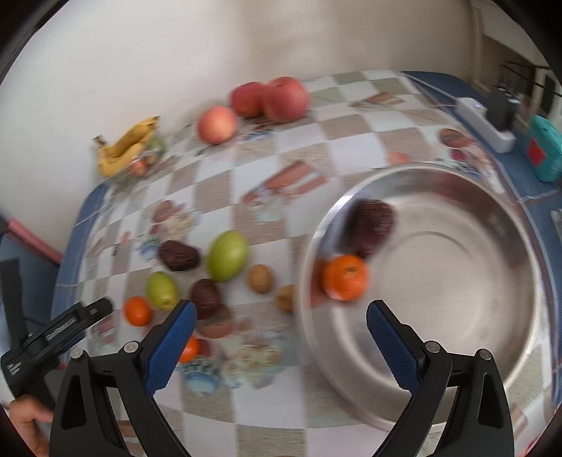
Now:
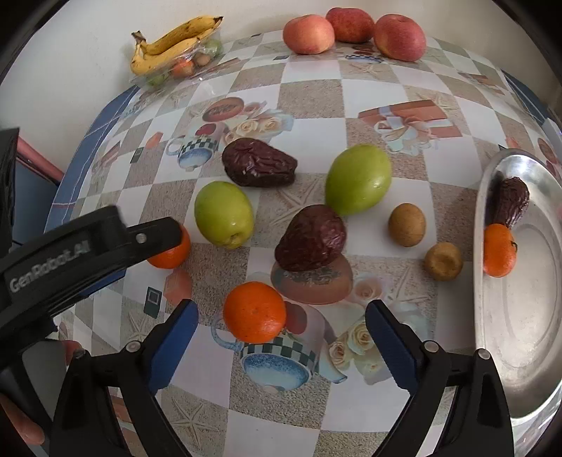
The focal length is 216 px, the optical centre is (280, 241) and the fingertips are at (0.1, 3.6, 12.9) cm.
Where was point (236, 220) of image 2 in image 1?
[164, 295]
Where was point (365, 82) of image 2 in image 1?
[249, 164]
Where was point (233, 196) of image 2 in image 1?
[161, 280]
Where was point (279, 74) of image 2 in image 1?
[196, 173]
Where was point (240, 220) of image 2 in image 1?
[167, 294]
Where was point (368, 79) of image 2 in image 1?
[252, 160]
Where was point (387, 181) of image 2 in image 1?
[243, 252]
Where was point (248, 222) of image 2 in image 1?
[172, 294]
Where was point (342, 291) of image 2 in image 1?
[228, 329]
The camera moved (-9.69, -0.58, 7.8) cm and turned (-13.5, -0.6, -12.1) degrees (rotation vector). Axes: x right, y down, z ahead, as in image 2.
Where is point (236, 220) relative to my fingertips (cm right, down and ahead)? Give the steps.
Same point in image 1: (164, 295)
Lens distortion: too large to triangulate
Depth ≈ 12.5 cm
Right of the camera = (x - centre x) * depth / focal length = (236 - 280) * 12.5 / 216 = -2.5 cm
Down from the camera = (y - centre y) * depth / focal length = (220 - 241) * 12.5 / 216 = -1.2 cm
Offset = (right, down, depth) - fingertips = (-2.5, -1.2, 12.5) - (0.1, 3.6, 12.9) = (-2.6, -4.8, -0.4) cm
Is that point where the fingertips would close? no
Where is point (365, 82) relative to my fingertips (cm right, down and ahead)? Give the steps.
Same point in image 1: (249, 164)
Lens distortion: too large to triangulate
Depth ≈ 16.6 cm
Right of the camera ≈ 8.9 cm
Down from the camera ≈ -16.6 cm
Offset = (right, down, depth) - fingertips = (8.9, -16.6, 16.6) - (0.1, 3.6, 12.9) = (8.8, -20.2, 3.7) cm
Is that point where the fingertips would close? no
